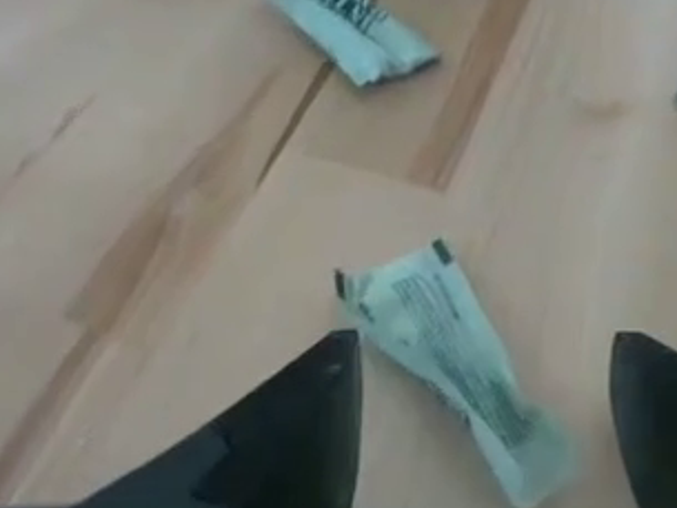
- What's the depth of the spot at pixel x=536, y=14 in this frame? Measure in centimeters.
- 21 centimeters
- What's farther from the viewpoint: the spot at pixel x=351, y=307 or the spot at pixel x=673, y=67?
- the spot at pixel x=673, y=67
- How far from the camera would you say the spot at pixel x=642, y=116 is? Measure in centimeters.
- 19 centimeters
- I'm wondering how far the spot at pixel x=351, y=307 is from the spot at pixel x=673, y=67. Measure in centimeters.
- 12 centimeters
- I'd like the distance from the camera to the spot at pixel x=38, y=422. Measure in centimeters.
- 15 centimeters
